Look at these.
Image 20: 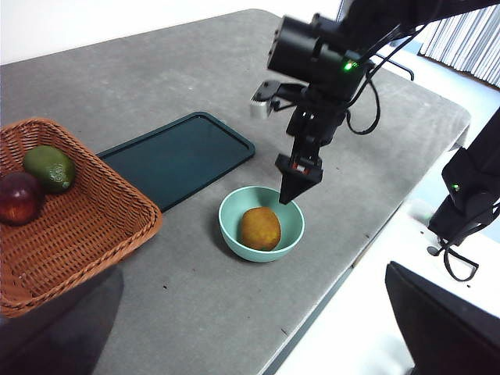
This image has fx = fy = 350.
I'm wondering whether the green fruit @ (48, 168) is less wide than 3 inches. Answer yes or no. yes
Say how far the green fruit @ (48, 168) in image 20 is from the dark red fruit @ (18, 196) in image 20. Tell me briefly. Roughly 2.3 inches in a straight line.
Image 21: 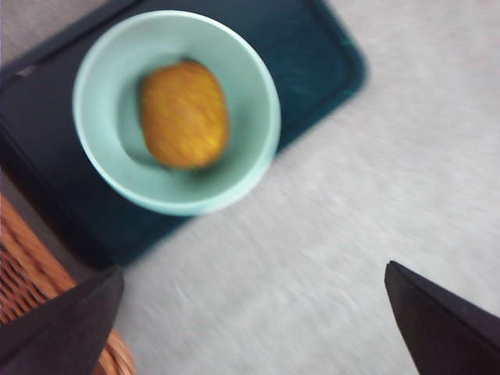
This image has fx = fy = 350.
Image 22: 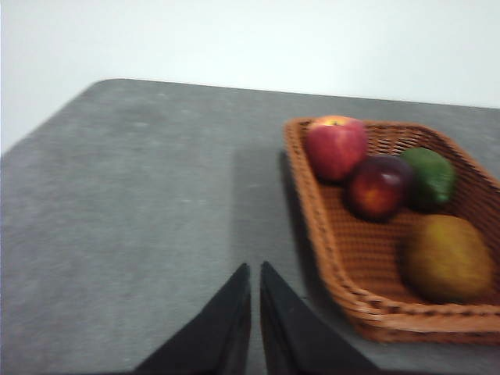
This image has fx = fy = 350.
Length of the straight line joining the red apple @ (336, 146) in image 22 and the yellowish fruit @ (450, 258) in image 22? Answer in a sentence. I get 6.3 inches.
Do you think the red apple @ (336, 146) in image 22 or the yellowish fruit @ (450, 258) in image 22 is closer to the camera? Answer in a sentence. Pretty sure it's the yellowish fruit.
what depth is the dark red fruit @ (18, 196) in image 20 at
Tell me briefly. 17.2 inches from the camera.
